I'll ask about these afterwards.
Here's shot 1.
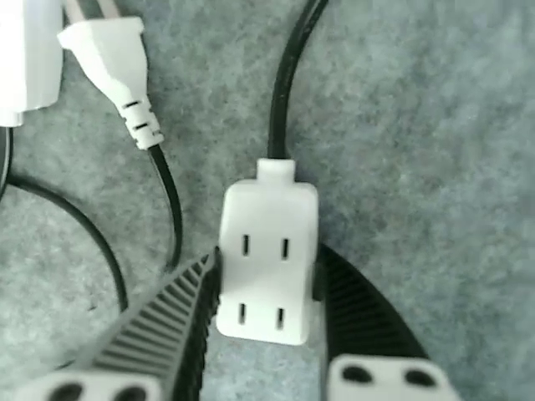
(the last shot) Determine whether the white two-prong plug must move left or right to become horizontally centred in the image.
Right.
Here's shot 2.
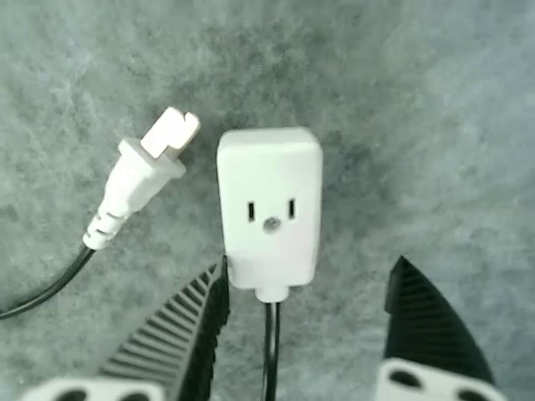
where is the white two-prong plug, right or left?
Left.
